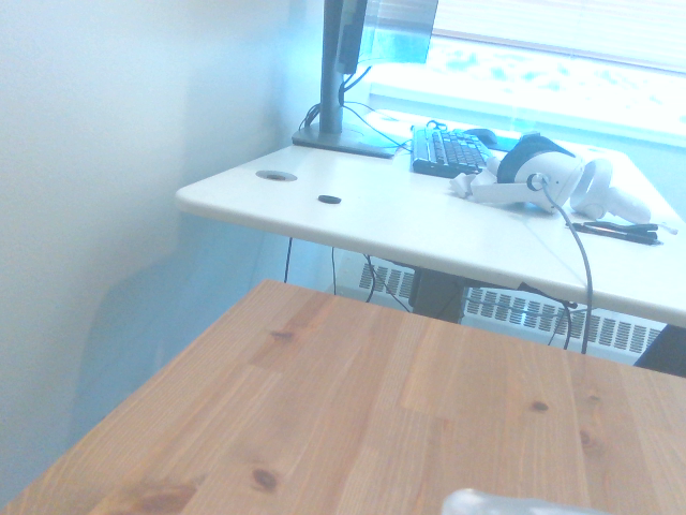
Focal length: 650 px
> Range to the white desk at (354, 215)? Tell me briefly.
Close to 92.4 centimetres.
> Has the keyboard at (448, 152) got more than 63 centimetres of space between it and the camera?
Yes.
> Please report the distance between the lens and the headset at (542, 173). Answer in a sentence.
Its depth is about 101.4 centimetres.
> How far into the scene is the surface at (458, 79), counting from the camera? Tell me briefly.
Close to 218.5 centimetres.
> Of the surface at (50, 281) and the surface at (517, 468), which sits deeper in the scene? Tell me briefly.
The surface at (50, 281), by depth.
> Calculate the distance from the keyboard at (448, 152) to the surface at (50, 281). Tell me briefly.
About 79.8 centimetres.
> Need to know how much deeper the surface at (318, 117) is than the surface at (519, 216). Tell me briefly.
About 37.7 centimetres.
